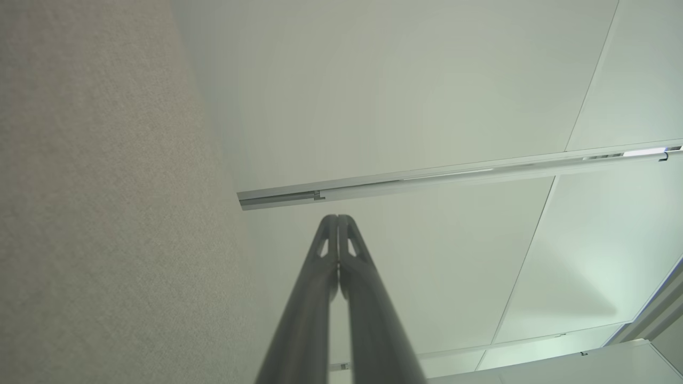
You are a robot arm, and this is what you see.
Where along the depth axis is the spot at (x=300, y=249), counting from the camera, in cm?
That's 88.2 cm.
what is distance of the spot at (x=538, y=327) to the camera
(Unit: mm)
Its depth is about 1212 mm.
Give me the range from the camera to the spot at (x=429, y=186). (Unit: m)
The camera is 0.824 m from the spot at (x=429, y=186).
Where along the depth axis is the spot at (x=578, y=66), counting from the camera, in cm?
The depth is 67.5 cm.
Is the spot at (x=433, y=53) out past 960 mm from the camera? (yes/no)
no
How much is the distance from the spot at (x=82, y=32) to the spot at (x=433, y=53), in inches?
Just about 25.7 in.
